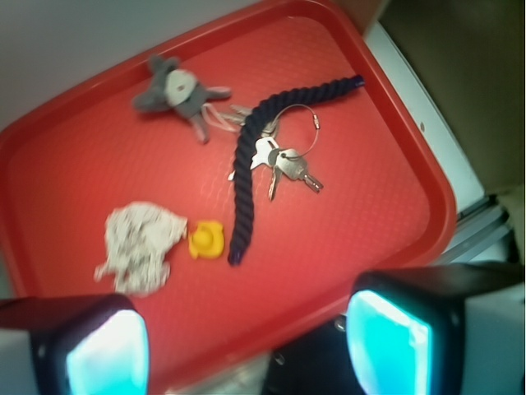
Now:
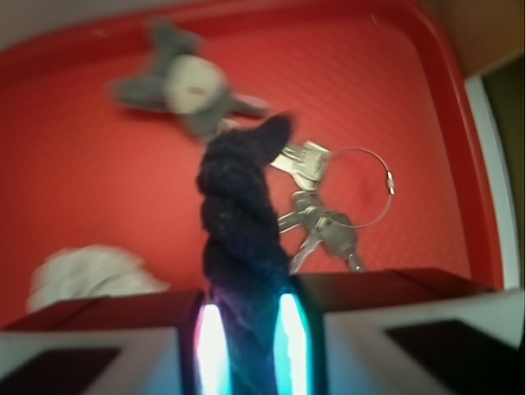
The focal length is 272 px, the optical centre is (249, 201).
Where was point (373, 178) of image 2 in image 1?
[313, 120]
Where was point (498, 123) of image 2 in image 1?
[409, 59]
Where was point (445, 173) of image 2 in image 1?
[367, 105]
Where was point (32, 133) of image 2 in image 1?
[89, 142]
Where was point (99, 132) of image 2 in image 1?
[130, 131]
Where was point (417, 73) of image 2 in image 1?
[330, 43]
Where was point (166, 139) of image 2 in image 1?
[171, 126]
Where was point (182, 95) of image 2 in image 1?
[173, 93]
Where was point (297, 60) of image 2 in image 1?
[244, 57]
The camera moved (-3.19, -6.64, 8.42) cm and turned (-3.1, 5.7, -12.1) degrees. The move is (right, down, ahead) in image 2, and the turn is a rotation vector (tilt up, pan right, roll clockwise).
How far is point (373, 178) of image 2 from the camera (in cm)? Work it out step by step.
Same point in image 1: (313, 120)
Lens distortion: small
With the camera's turn undone = (313, 120) rotated by (3.1, -5.7, 12.1) degrees = (303, 118)
Shift in x = 303 - 373 = -70 px
Pixels from centre = 303 - 249 = 54 px
Depth = (focal length * move right - pixels from centre * move ahead) / shift = (272 * (-3.19) - 54 * 8.42) / (-70) = (-867.68 - 454.68) / (-70) = -1322.36 / (-70) = 18.9 cm
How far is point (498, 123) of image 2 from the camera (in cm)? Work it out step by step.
Same point in image 1: (409, 59)
Lens distortion: too large to triangulate
Depth by eye ~ 20.4 cm
